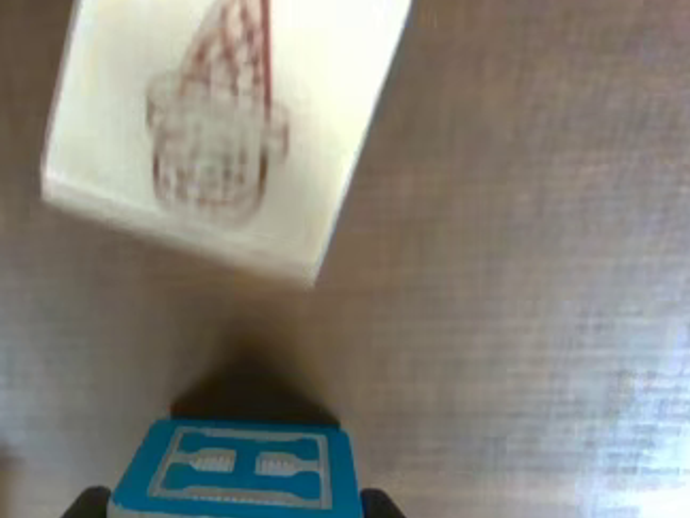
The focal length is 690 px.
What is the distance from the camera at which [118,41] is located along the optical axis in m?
0.065

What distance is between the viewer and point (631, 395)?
0.107 metres

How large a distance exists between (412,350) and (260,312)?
0.90 inches

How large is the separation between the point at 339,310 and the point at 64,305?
43 mm

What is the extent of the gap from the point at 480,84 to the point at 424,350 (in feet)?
0.125

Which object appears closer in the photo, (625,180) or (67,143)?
(67,143)

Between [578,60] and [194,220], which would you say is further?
[578,60]

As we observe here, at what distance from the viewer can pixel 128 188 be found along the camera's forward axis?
0.068 meters

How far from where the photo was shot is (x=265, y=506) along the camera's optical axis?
8.1 centimetres

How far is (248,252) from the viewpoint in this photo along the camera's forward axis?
0.070 metres

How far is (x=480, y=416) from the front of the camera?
0.107 metres

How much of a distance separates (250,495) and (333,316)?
0.030 m

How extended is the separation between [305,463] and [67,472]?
1.76 inches

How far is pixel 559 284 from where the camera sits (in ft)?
0.338

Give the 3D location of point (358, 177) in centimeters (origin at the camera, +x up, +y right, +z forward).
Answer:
(1.1, 0.1, 9.9)

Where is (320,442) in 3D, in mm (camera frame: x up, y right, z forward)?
(-27, -4, 101)

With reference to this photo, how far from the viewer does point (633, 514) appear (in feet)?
0.365

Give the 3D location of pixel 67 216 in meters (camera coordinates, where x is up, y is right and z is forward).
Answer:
(0.006, -0.042, 0.099)

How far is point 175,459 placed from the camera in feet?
0.298

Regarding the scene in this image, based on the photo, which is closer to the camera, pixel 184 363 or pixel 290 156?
pixel 290 156

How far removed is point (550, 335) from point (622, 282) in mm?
12
